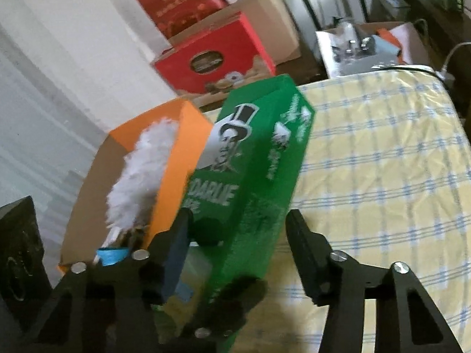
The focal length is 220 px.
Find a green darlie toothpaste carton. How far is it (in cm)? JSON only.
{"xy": [243, 180], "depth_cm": 11.2}
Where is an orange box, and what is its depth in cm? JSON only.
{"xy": [86, 231], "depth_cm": 33.1}
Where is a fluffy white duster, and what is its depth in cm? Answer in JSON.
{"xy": [132, 196], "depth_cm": 29.8}
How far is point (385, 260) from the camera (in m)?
0.151
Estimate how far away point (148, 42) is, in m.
0.648
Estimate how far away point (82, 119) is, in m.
0.428
